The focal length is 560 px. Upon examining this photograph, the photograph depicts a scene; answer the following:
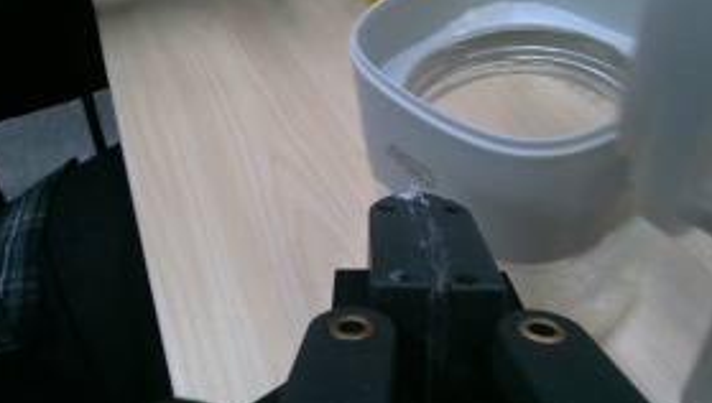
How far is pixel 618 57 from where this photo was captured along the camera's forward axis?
14.7 centimetres

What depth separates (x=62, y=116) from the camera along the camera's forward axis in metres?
1.444

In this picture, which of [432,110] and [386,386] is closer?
[386,386]

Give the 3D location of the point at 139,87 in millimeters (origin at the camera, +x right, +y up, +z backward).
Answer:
(-130, 68, -331)

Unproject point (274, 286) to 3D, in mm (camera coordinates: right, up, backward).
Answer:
(-32, -33, -218)

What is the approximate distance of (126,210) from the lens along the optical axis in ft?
1.169

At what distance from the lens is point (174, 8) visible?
39.1 cm

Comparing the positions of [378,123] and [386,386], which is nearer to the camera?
[386,386]

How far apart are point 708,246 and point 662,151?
156 millimetres

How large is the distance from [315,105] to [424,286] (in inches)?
8.85

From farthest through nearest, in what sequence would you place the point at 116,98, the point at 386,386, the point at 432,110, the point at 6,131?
the point at 6,131, the point at 116,98, the point at 432,110, the point at 386,386

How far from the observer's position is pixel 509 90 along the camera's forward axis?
0.273 metres

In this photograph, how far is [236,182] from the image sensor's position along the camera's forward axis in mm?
262

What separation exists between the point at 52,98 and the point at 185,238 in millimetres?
1145

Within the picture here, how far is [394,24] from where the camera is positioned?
5.84 inches

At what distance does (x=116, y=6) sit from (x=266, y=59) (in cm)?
16.2

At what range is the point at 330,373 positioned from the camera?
0.204ft

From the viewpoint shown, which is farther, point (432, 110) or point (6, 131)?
point (6, 131)

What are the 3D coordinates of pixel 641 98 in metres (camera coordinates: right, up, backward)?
(0.035, 0.013, -0.067)

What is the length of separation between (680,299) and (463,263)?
14.3 centimetres

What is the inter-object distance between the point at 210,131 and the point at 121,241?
10.7cm

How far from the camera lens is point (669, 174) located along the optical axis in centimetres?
7.3

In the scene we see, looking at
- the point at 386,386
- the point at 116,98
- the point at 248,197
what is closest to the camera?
the point at 386,386
